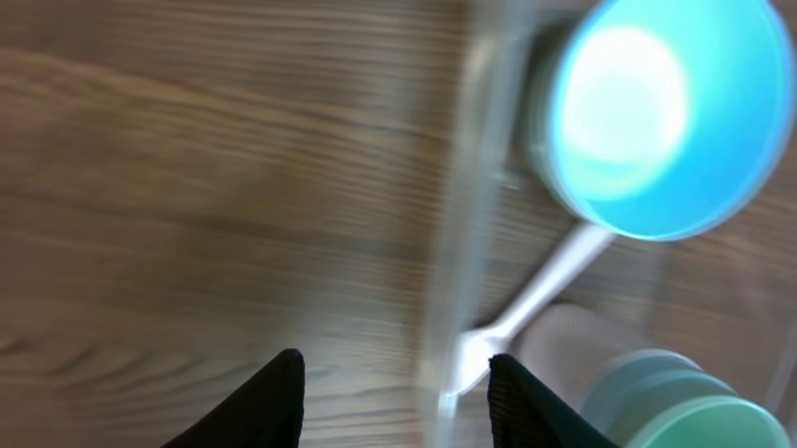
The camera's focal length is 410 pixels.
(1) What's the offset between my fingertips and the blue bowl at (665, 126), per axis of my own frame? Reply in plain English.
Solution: To get to the blue bowl at (665, 126): 15.3 cm to the right, 2.2 cm up and 16.2 cm forward.
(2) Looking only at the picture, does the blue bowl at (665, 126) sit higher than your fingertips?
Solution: Yes.
